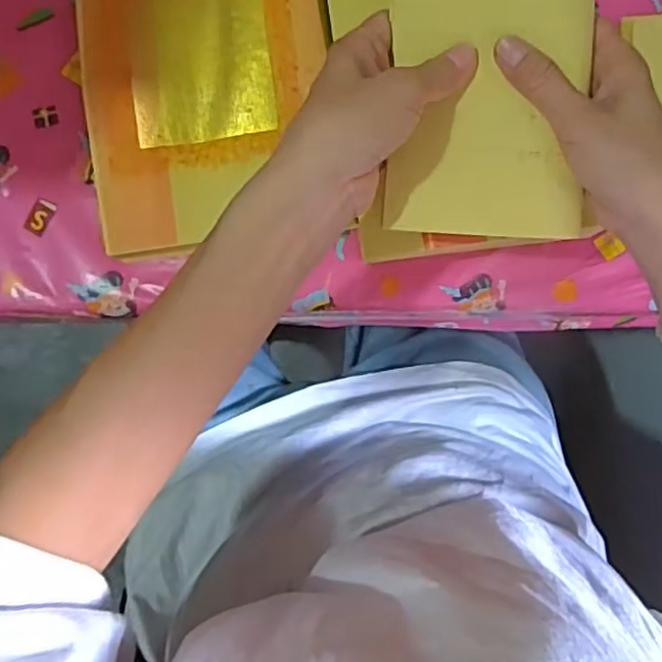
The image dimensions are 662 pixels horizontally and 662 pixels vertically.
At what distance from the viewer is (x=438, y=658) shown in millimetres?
267

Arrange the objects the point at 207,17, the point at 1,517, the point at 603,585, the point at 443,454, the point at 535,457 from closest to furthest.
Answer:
the point at 1,517 → the point at 603,585 → the point at 207,17 → the point at 443,454 → the point at 535,457

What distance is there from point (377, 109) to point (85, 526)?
219 millimetres

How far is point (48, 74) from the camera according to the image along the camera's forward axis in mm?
452

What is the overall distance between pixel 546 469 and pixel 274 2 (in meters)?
0.430

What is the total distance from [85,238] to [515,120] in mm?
298

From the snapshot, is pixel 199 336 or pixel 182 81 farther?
pixel 182 81

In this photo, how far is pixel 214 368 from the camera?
0.307 meters

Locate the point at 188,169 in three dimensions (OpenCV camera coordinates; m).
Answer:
(-0.093, -0.108, 0.432)

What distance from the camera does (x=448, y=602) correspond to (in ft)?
0.995

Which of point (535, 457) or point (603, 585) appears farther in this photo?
point (535, 457)

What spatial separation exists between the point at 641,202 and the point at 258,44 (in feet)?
0.881

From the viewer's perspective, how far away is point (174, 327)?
0.288m

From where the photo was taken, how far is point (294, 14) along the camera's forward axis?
0.417m

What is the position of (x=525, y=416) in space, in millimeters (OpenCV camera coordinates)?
(179, 75, 598)

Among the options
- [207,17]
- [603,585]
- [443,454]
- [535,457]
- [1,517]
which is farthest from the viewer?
[535,457]

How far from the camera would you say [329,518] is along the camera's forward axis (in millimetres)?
486

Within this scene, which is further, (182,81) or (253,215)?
(182,81)

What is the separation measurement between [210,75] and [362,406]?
0.317 m

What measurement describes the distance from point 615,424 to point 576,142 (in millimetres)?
822

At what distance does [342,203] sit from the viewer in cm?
29.2

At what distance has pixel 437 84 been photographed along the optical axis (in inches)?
11.78

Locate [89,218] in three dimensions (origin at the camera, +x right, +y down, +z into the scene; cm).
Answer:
(-16.2, -7.9, 45.7)
